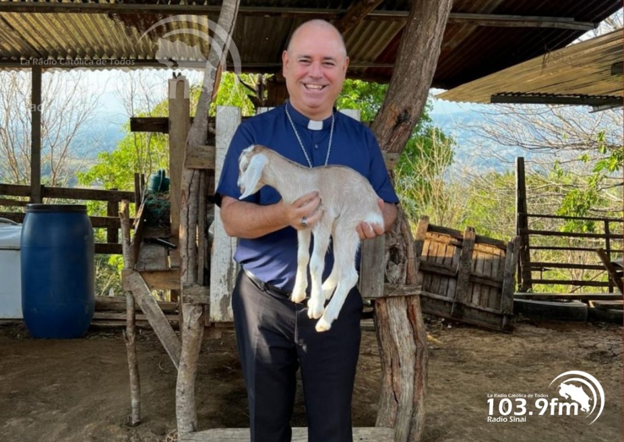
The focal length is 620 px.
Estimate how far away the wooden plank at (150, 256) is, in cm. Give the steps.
Edges: (135, 266), (169, 266)
True size ~ 23.4 cm
Size in the image = 169 - 135 = 34 px
Distance from the camera = focal length * true size / size in the image = 620 * 23.4 / 34 = 426.7 cm
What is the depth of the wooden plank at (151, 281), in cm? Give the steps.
Edges: (122, 279), (179, 279)
True size ~ 38.7 cm
Size in the image = 179 - 122 = 57 px
Distance from the camera = focal length * true size / size in the image = 620 * 38.7 / 57 = 420.9 cm
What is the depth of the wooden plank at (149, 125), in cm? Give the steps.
Edges: (129, 123), (168, 125)
True size ~ 31.9 cm
Size in the image = sqrt((168 - 129)**2 + (125 - 123)**2) = 39 px
Distance from the camera = focal length * true size / size in the image = 620 * 31.9 / 39 = 507.1 cm
